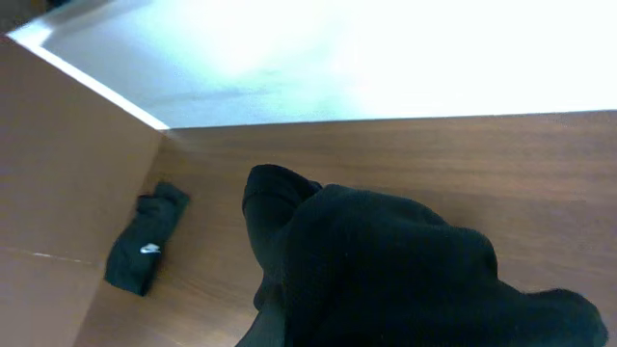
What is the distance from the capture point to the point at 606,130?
0.454 metres

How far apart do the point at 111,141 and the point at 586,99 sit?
1023mm

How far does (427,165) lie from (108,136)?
807mm

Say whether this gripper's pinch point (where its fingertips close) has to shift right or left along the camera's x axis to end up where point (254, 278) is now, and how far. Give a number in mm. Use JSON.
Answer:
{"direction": "left", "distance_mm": 103}

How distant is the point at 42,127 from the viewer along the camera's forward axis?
2.350 feet

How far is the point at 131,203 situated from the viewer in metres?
0.901

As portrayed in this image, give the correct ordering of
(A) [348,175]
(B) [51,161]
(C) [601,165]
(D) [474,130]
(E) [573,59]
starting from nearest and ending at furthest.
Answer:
(E) [573,59], (C) [601,165], (D) [474,130], (A) [348,175], (B) [51,161]

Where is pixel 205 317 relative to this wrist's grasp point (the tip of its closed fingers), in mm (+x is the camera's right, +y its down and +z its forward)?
(-203, 261, 540)

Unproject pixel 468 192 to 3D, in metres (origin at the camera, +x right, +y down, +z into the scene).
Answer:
(0.264, 0.032, 0.507)

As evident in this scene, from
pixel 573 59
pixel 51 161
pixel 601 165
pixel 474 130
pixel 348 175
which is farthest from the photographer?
pixel 51 161

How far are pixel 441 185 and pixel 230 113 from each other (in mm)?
515

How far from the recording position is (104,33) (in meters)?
0.600

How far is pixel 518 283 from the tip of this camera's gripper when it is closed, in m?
0.460

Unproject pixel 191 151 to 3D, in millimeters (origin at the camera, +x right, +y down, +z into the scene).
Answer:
(-324, -59, 885)

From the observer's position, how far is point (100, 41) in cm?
62.8

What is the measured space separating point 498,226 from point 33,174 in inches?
37.20

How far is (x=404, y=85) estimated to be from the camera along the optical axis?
0.527m

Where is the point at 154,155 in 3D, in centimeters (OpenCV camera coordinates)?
(-46.4, -5.2, 95.9)

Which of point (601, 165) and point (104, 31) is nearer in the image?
point (601, 165)

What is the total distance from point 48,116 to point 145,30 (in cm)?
37.5

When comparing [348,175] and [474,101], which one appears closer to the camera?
[474,101]

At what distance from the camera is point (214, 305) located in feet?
2.095

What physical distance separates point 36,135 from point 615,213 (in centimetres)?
107.7

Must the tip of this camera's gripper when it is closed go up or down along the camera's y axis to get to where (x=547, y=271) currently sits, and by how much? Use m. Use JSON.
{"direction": "down", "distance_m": 0.099}

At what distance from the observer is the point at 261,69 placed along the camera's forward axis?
587 mm

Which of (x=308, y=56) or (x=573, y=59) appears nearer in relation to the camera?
(x=573, y=59)

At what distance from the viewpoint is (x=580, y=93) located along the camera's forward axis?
1.471 feet
